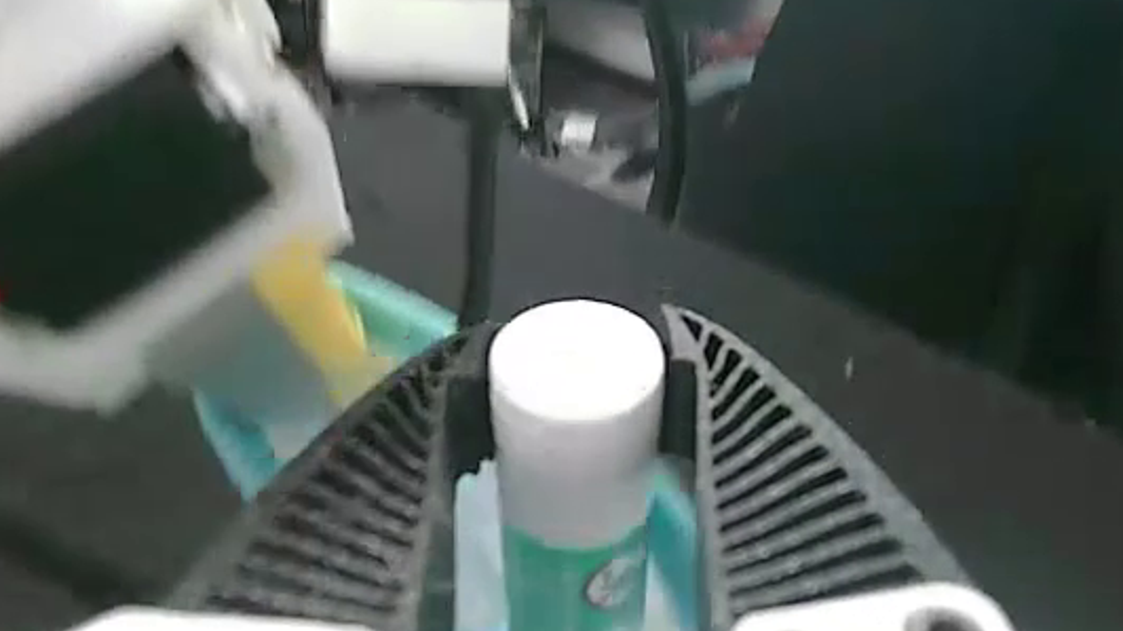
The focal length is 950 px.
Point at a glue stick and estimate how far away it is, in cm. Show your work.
Pixel: (577, 366)
Edges: (501, 496), (649, 496)
Size in the image = 649 - 501 = 148 px
Real size ≈ 1.9 cm
Distance = focal length * real size / size in the image = 950 * 1.9 / 148 = 12.2 cm
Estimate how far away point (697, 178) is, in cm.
89.0
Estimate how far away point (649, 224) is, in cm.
56.4
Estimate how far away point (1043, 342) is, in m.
0.78
